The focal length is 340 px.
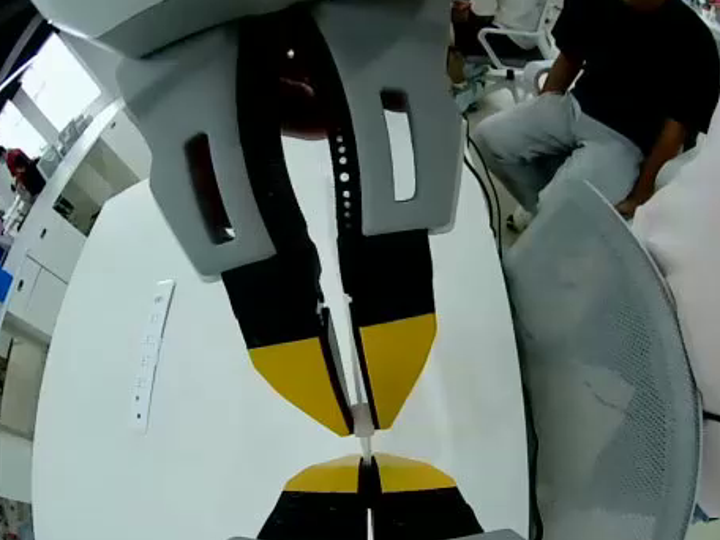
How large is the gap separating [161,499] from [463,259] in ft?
1.928

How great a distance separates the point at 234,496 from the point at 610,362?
475 mm

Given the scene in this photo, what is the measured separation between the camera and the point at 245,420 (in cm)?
40.3

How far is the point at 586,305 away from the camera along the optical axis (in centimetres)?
28.4

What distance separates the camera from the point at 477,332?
0.382 metres

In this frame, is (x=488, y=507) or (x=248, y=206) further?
(x=488, y=507)

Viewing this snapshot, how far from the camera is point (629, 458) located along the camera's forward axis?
19.5 centimetres

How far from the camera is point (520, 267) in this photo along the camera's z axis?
0.387 meters

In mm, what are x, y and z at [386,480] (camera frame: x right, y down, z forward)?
(7, 58, 79)

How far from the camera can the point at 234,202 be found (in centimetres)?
7.4

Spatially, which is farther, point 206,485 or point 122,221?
point 122,221

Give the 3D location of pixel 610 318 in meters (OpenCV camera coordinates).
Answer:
(0.241, 0.040, 0.254)

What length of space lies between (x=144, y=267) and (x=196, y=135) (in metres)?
0.739

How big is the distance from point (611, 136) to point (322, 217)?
0.699m

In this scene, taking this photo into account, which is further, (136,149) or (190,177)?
(136,149)

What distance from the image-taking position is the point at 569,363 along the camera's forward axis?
29.9cm

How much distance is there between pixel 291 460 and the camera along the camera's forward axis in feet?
1.178

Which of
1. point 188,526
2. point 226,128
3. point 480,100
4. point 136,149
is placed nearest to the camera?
point 226,128

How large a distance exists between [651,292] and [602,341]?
75 mm

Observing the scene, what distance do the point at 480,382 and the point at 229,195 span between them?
13.96 inches

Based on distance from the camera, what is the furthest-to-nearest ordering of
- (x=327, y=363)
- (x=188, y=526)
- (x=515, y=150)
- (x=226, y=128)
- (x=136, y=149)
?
(x=136, y=149) → (x=515, y=150) → (x=188, y=526) → (x=327, y=363) → (x=226, y=128)

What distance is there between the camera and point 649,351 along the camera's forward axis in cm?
20.7

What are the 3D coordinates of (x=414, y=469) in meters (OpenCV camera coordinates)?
(0.016, 0.058, 0.085)
